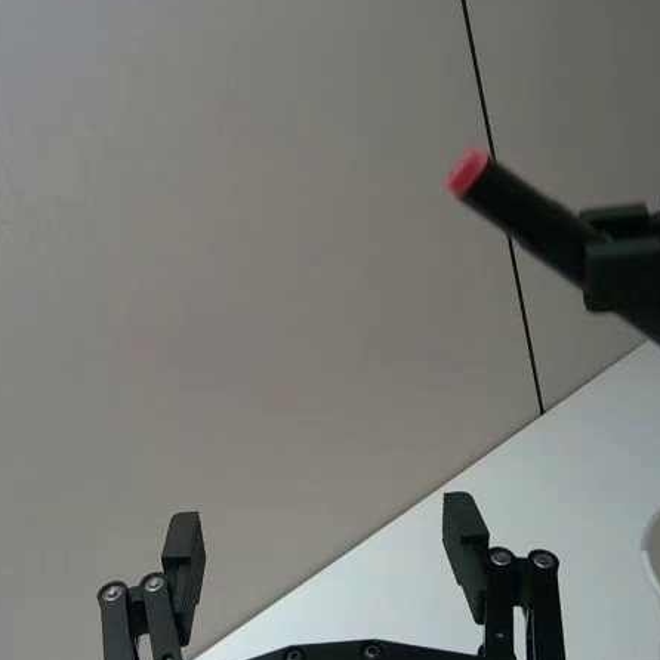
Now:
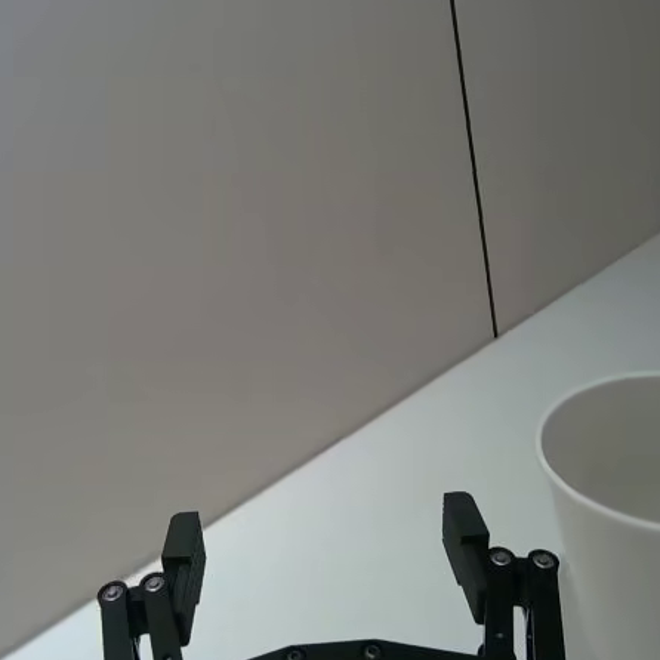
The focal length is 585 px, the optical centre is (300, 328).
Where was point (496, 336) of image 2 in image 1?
[542, 412]
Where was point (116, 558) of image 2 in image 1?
hidden
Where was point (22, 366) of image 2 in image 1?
[77, 458]
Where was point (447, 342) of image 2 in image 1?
[493, 420]
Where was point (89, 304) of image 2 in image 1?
[140, 396]
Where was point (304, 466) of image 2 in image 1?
[351, 553]
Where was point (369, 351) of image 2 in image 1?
[413, 432]
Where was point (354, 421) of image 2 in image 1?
[401, 504]
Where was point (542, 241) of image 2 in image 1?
[584, 315]
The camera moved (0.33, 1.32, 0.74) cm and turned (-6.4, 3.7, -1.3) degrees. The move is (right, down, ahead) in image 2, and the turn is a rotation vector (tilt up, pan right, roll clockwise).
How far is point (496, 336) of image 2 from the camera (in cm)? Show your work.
Same point in image 1: (542, 412)
Lens distortion: small
Without the rotation = (542, 412) rotated by (6.4, -3.7, 1.3) degrees = (496, 350)
Disparity in y = 350 - 336 = 14 px
Pixels from centre = 350 - 328 = 22 px
Depth = (focal length * move down - pixels from centre * move ahead) / disparity = (585 * 1.32 - 22 * 0.74) / 14 = (772.2 - 16.28) / 14 = 755.92 / 14 = 54.0 cm
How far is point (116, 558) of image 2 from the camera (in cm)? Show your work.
Same point in image 1: hidden, so can't triangulate
Estimated depth ~ 36.7 cm
